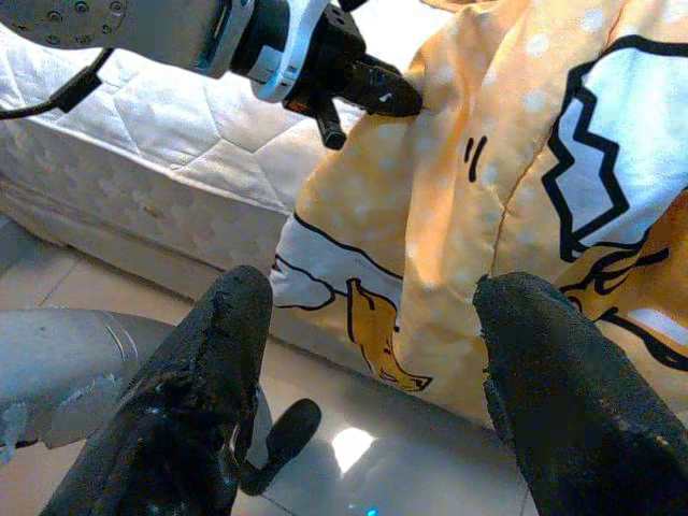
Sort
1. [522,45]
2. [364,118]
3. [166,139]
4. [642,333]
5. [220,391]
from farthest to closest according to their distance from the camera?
[166,139], [364,118], [642,333], [522,45], [220,391]

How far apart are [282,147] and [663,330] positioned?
318mm

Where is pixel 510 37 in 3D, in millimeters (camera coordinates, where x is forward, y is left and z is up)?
(218, -85, 109)

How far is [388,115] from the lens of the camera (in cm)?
29.5

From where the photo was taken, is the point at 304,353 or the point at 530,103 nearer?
the point at 530,103

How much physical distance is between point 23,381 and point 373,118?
0.284m

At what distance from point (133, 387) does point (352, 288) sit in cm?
37.3

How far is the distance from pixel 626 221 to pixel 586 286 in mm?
70

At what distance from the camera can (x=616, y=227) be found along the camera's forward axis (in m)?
0.213

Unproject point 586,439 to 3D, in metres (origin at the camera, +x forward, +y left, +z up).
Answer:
(0.062, -0.035, -0.027)

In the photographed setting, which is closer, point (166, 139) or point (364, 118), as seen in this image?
point (364, 118)

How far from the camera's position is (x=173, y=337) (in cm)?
7.3

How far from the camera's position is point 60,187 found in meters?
0.708

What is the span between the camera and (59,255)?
1.110 metres

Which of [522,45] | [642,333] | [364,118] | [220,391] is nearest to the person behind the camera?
[220,391]

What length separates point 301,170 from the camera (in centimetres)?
38.8

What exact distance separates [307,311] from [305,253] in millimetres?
107

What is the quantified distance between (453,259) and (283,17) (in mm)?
166

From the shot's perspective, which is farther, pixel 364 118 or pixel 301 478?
pixel 301 478

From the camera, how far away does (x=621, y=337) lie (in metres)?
0.273

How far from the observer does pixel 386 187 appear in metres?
0.329

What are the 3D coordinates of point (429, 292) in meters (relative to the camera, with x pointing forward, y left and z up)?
(0.283, -0.057, -0.027)

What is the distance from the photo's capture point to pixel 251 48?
221mm
